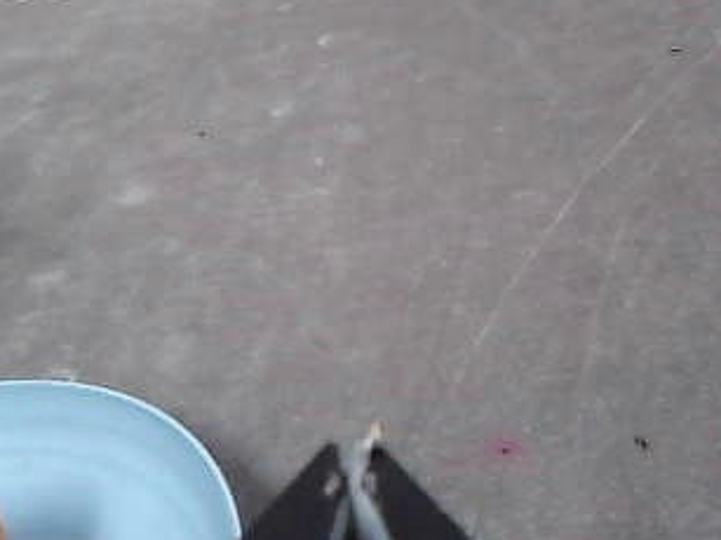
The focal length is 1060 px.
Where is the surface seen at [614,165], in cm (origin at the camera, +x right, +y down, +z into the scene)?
(9.8, -4.0, 40.9)

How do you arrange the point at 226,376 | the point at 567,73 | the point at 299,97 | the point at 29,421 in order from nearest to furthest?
1. the point at 29,421
2. the point at 226,376
3. the point at 567,73
4. the point at 299,97

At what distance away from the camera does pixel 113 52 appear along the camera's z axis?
2.066 ft

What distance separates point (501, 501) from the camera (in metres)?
0.283

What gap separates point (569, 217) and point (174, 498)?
17.8 centimetres

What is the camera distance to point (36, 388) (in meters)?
0.327

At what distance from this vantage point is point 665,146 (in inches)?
16.18

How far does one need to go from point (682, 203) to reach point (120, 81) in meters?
0.335

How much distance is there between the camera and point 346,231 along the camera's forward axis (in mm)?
411

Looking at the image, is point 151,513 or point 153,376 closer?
point 151,513

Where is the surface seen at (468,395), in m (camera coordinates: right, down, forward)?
(0.033, 0.038, 0.319)

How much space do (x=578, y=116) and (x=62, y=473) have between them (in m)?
0.256

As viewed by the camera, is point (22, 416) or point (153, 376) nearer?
point (22, 416)

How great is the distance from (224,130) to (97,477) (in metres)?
0.236

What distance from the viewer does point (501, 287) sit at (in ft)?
1.181

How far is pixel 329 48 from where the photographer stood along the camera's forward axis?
56.8 cm

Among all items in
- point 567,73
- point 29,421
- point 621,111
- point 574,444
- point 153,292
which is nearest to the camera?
point 574,444

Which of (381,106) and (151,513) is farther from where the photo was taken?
(381,106)

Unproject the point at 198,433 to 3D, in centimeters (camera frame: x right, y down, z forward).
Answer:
(-5.1, 5.1, 33.2)

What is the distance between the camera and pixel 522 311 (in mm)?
346

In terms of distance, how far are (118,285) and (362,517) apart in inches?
12.57

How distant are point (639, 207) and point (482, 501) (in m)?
0.145

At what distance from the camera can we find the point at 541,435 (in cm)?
30.0
